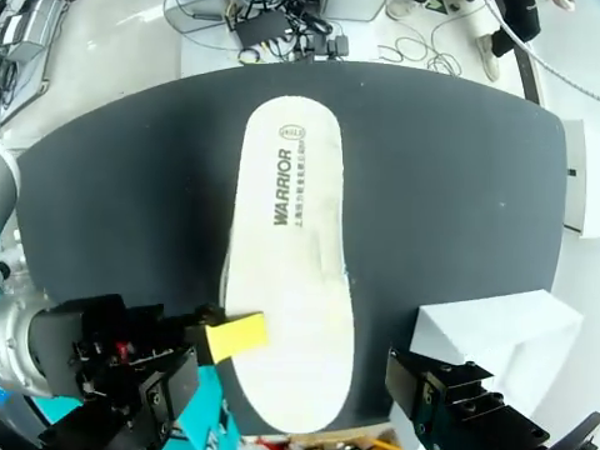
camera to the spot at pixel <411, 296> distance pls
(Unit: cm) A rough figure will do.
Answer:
Approx. 38 centimeters.
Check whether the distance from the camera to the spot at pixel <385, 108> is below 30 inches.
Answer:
Yes.
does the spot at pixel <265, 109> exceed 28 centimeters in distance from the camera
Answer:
No.
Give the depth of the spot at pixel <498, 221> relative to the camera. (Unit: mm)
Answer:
Approx. 367 millimeters.
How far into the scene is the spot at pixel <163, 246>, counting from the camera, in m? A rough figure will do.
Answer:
Approx. 0.34 meters.
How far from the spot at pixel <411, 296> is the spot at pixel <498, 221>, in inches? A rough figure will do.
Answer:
Approx. 8 inches.
